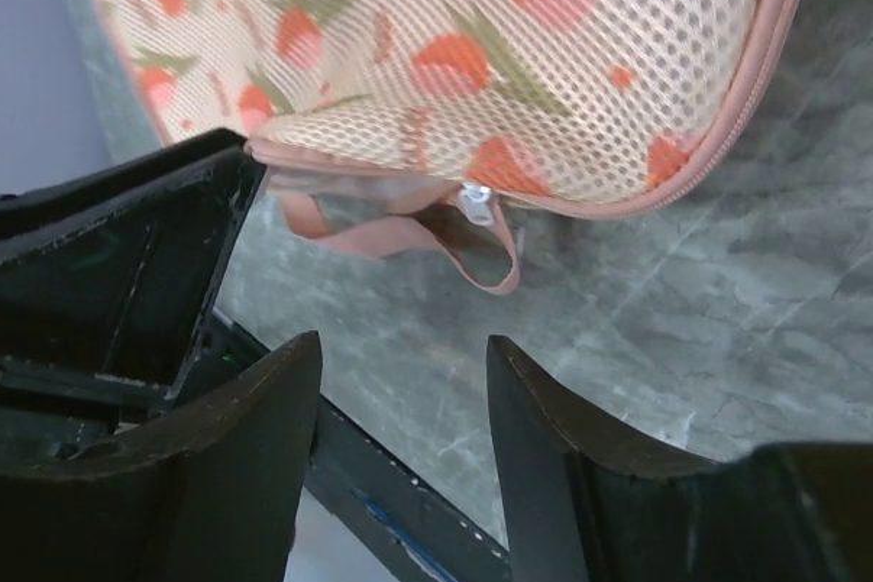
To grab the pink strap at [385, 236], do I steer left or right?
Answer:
left
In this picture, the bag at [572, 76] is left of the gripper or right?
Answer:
right
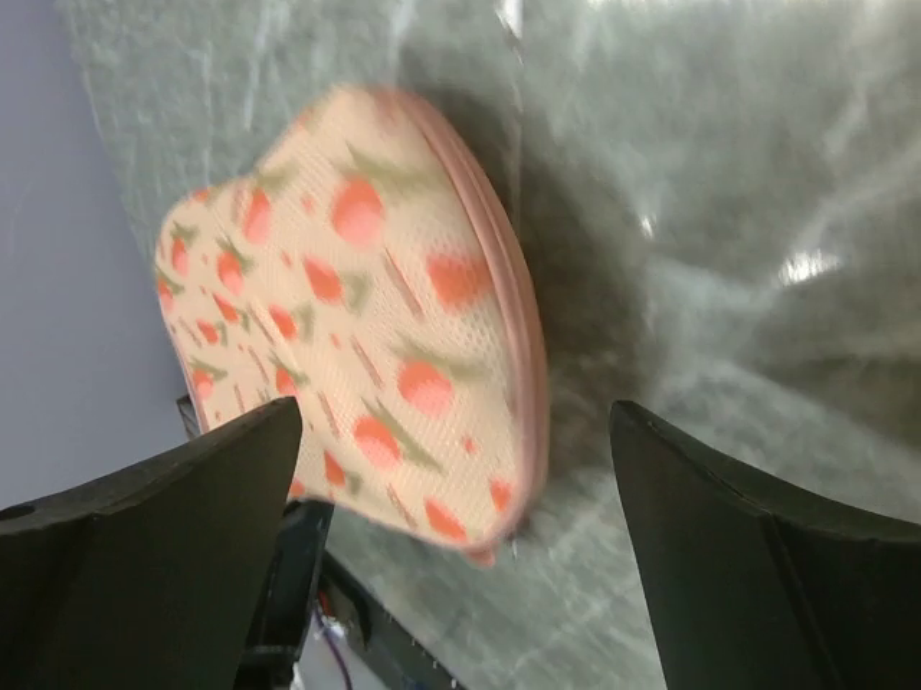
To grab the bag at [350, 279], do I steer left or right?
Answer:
left
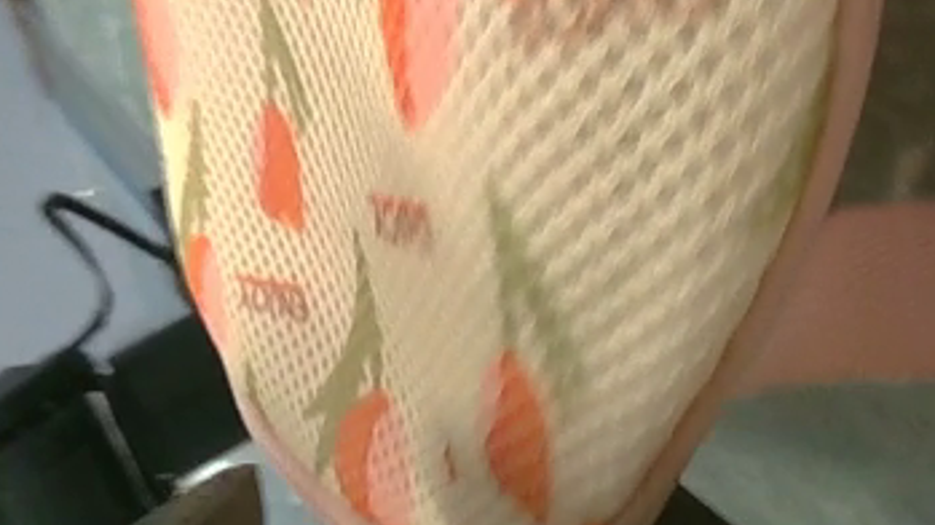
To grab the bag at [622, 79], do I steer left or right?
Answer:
right
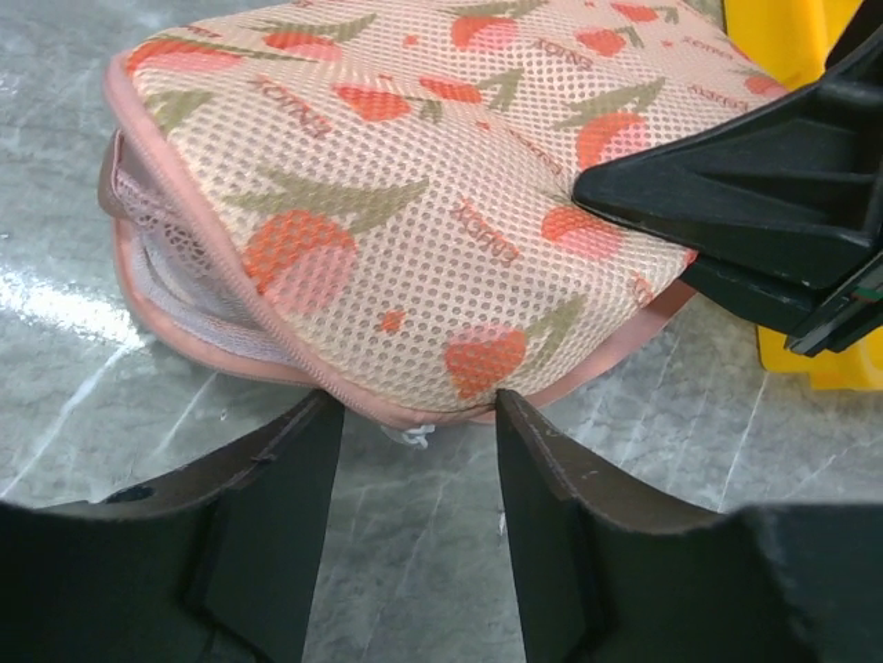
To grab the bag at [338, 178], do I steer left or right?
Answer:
left
